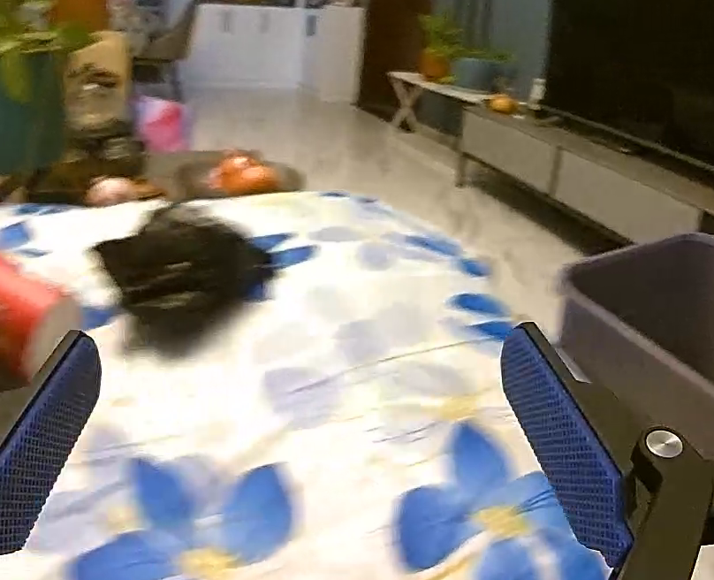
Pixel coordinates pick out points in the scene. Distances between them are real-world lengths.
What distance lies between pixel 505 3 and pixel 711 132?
1.517 meters

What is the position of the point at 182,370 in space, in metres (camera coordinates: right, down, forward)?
(-0.089, 0.043, 0.268)

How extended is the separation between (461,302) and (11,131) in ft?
1.743

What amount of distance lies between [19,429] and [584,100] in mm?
2255

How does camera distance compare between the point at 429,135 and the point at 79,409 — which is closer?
the point at 79,409

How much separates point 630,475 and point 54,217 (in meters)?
0.490

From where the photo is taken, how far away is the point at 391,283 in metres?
0.351

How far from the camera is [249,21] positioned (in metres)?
4.358

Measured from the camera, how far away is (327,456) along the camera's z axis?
22.4 cm

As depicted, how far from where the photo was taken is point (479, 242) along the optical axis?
1.927 m

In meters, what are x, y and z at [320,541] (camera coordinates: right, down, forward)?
(-0.012, 0.098, 0.191)

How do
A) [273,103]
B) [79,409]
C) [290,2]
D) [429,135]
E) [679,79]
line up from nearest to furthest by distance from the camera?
1. [79,409]
2. [679,79]
3. [429,135]
4. [273,103]
5. [290,2]

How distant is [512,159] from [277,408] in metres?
2.053

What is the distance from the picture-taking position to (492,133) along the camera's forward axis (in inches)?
86.46

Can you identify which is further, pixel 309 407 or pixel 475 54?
pixel 475 54

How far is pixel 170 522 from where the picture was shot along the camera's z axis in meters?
0.197

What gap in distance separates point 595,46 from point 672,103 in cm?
44.5

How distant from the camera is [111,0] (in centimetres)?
271.6

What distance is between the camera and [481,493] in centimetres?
20.9

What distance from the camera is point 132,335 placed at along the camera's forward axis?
0.954ft

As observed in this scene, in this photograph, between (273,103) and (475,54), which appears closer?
(475,54)

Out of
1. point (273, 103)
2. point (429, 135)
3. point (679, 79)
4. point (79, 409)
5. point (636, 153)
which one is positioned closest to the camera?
point (79, 409)

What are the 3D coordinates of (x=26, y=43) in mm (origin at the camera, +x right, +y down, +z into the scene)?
(-368, -263, 471)
